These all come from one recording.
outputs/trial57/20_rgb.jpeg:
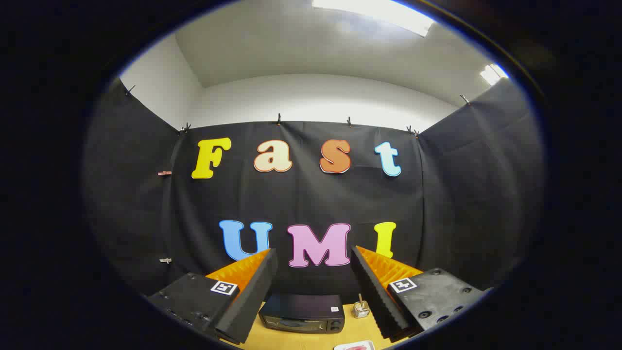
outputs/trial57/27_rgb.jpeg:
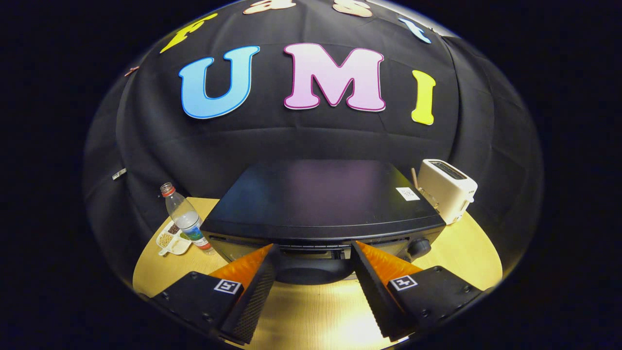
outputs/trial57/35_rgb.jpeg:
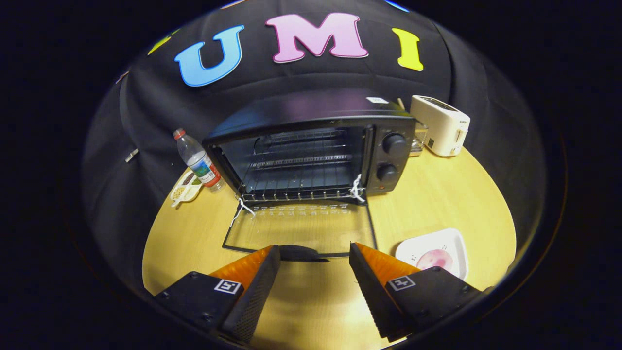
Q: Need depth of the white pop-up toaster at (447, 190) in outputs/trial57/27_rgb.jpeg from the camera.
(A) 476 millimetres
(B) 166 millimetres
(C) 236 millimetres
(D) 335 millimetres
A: D
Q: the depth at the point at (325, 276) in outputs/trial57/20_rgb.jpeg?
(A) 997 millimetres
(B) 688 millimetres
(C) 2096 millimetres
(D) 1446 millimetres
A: B
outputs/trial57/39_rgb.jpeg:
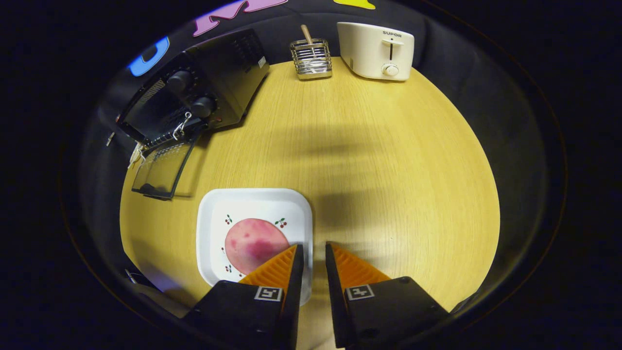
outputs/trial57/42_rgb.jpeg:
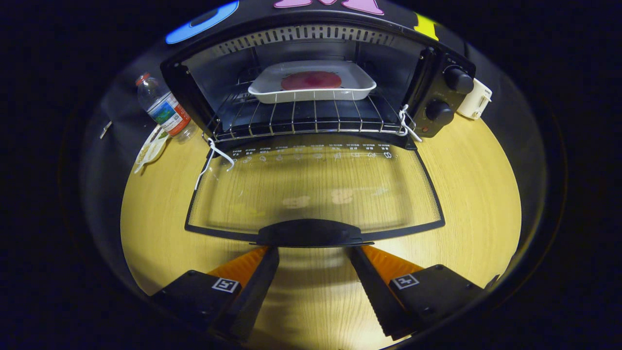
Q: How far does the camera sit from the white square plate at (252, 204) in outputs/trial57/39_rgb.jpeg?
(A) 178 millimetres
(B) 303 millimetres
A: A
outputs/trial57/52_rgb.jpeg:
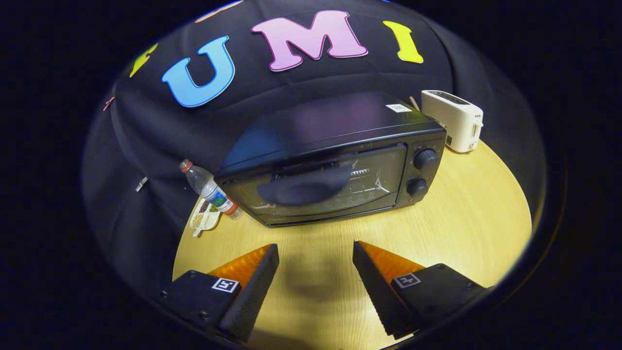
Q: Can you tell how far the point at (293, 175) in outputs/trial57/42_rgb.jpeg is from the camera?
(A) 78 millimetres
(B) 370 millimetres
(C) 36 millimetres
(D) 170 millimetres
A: D
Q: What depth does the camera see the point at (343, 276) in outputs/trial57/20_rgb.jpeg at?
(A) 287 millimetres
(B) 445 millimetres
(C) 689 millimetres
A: C
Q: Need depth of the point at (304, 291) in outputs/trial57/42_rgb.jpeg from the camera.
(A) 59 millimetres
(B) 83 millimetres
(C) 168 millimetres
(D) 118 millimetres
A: D
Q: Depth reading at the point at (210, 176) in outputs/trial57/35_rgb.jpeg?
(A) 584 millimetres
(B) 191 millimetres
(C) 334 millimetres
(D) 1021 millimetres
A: C
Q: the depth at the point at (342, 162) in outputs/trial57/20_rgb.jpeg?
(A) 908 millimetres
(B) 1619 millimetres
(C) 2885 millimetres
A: A
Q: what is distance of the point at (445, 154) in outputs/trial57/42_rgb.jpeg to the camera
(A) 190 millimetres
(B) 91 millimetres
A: A
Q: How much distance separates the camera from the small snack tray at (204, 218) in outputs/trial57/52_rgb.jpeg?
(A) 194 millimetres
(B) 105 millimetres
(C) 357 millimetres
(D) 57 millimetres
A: C
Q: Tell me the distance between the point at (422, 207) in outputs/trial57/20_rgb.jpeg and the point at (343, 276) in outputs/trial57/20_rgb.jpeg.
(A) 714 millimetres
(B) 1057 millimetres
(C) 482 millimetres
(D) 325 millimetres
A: A
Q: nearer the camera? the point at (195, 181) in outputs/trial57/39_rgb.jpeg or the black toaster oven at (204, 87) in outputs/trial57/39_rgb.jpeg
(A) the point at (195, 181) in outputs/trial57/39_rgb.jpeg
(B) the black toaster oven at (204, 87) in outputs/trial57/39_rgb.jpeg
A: B
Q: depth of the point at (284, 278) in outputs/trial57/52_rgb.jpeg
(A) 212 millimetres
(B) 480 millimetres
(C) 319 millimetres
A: A
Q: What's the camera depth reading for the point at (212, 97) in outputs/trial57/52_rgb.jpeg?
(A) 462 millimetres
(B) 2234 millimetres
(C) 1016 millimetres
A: A
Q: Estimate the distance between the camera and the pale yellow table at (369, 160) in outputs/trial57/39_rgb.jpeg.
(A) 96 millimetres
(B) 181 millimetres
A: B
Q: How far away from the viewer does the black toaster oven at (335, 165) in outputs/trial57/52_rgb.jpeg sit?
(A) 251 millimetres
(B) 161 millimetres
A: B
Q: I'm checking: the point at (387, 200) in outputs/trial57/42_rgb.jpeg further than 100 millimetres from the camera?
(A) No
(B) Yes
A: B
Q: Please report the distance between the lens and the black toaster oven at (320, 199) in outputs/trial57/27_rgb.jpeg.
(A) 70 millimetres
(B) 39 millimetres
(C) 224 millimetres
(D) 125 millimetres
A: C
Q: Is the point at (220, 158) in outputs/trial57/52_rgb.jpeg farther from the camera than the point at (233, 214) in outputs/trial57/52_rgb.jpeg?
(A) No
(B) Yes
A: B
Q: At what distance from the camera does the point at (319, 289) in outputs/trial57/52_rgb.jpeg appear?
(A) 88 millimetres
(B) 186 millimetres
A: B
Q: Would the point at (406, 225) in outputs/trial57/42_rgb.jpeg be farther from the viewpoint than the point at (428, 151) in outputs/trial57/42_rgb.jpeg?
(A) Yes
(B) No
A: B
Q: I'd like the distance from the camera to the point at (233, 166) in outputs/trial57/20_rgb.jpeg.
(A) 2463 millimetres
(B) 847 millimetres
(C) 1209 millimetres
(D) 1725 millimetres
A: B
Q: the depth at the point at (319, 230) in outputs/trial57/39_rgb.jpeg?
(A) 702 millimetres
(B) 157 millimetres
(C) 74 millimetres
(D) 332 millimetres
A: B
